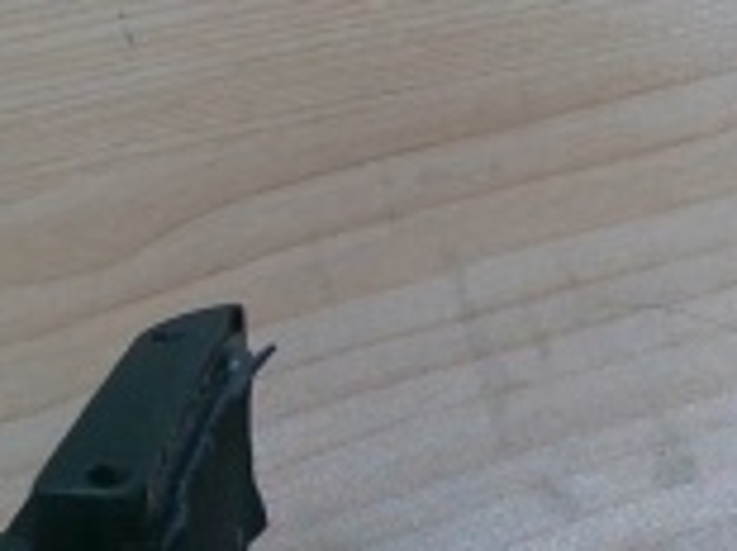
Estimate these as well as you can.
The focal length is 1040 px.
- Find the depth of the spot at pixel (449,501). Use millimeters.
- around 136 mm
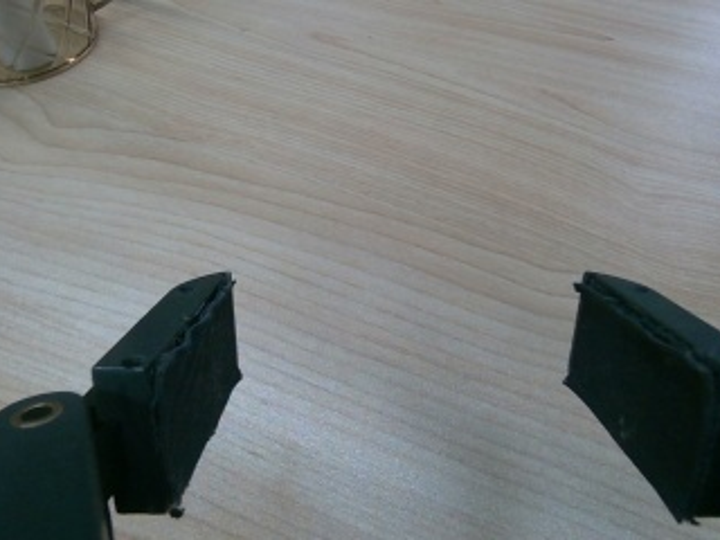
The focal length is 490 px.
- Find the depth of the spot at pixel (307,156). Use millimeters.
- around 199 mm
